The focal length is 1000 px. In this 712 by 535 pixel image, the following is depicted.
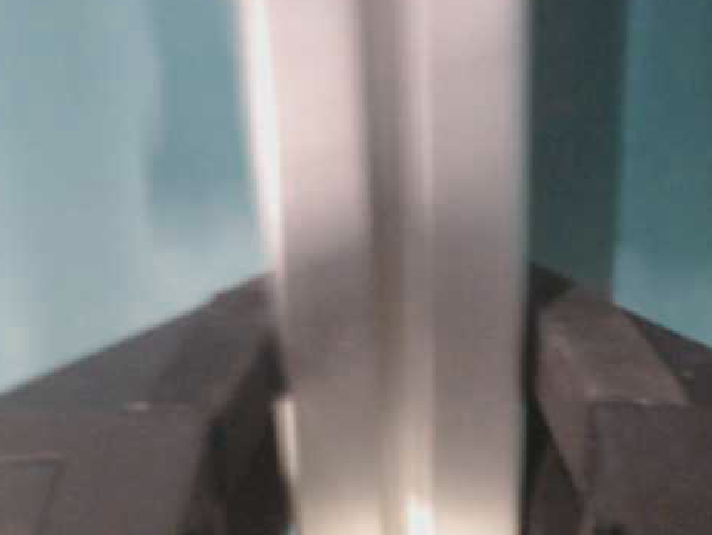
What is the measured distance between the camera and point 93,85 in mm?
166

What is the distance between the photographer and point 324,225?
11.8 cm

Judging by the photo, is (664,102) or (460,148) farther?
(664,102)

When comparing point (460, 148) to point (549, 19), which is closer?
point (460, 148)

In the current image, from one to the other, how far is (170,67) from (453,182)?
6.8cm

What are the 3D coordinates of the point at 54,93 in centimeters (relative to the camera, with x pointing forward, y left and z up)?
(16.7, 5.0, 2.9)

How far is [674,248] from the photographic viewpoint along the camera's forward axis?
0.569 ft

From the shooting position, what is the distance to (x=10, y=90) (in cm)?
16.7

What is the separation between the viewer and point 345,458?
0.128 m

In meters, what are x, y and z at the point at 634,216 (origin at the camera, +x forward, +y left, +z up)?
(0.172, -0.048, 0.009)

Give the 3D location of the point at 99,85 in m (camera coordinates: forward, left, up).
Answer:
(0.166, 0.042, 0.030)

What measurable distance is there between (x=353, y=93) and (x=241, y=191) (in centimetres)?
6.1

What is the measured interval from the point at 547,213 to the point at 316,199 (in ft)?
0.218

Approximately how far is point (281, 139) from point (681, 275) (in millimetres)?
90

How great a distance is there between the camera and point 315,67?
113 millimetres

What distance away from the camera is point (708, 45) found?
16.1 centimetres

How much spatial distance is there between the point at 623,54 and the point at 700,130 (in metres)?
0.019

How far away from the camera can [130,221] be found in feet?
0.573

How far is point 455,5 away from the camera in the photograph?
110 mm
